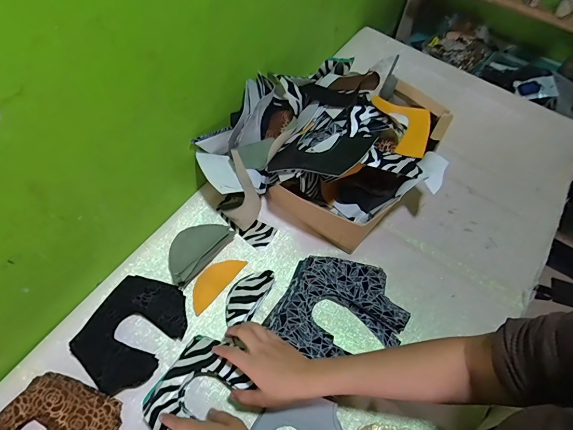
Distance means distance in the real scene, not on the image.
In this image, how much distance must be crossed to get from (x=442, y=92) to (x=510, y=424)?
0.771m

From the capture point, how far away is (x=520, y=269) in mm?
607

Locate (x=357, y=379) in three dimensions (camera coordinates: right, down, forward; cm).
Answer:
(8.6, 19.7, 41.4)

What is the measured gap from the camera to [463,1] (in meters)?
0.944

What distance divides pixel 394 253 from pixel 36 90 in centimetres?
55.8

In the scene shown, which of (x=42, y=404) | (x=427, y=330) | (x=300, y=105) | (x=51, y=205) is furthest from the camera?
(x=300, y=105)

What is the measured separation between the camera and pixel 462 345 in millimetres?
392

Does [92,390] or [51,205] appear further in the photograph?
[92,390]

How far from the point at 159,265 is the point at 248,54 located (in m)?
0.414

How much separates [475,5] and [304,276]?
895 millimetres

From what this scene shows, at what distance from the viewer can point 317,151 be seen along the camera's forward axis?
0.553 meters

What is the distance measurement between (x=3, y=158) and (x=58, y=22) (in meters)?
0.142

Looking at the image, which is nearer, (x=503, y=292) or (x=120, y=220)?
(x=120, y=220)

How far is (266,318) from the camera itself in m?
0.554

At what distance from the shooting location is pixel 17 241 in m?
0.403

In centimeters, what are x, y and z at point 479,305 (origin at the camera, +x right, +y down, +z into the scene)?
(32.6, 15.2, 58.2)

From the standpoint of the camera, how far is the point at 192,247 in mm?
574

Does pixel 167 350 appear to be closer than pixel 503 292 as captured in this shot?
Yes

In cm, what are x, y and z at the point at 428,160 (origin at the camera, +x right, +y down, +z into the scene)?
(24.4, -9.4, 59.3)

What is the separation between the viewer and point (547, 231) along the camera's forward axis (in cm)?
65.7

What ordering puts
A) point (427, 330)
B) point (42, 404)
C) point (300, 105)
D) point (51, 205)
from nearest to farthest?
point (51, 205) → point (42, 404) → point (427, 330) → point (300, 105)

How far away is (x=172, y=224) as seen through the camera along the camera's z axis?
2.046 feet

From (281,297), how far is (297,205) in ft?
0.511
